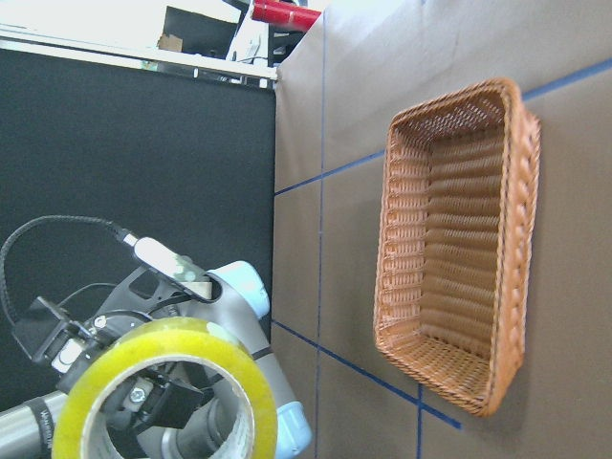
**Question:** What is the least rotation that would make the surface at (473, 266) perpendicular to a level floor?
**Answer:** 89 deg

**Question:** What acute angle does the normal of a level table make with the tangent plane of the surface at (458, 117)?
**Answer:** 20 deg

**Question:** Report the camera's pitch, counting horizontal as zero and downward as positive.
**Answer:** 20 deg

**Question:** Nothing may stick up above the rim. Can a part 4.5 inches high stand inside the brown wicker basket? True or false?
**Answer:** false

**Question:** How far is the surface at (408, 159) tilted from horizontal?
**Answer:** 73 deg

